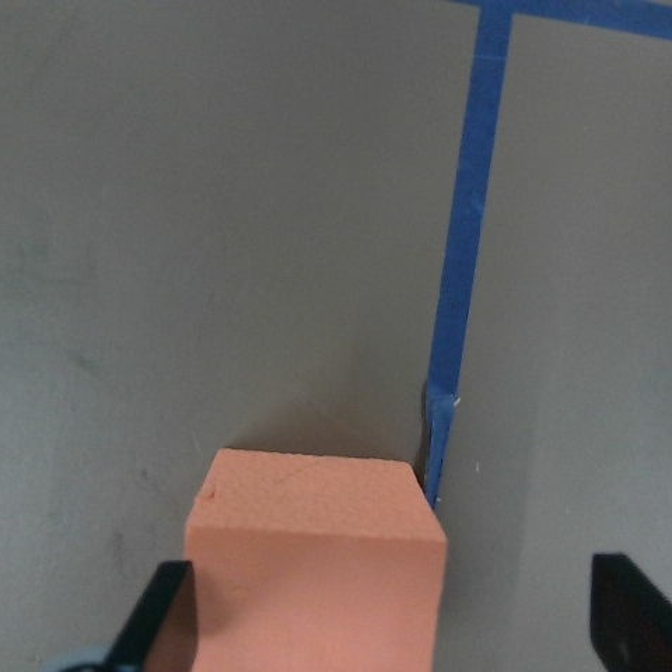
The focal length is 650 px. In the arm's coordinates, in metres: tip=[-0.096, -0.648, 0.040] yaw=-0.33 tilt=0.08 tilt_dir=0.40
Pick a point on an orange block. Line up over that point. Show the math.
Orange block: pixel (318, 559)
Going straight down, the gripper lands at: (388, 572)
Offset right in the image ≈ -0.018 m
Offset up in the image ≈ 0.012 m
Image right, in the arm's axes = (cos(yaw), sin(yaw)) = (cos(-0.33), sin(-0.33)) = (0.946, -0.324)
Image up, in the arm's axes = (-sin(yaw), cos(yaw)) = (0.324, 0.946)
Move = offset right · image right + offset up · image up = -0.018 · (0.946, -0.324) + 0.012 · (0.324, 0.946) = (-0.013, 0.017) m
Target = tip + move = (-0.096, -0.648) + (-0.013, 0.017) = (-0.109, -0.631) m
Distance to move = √((-0.013)² + 0.017²) = 0.021 m
Lined up before moving (within 0.02 m)? 0.021 ≥ 0.02, so no
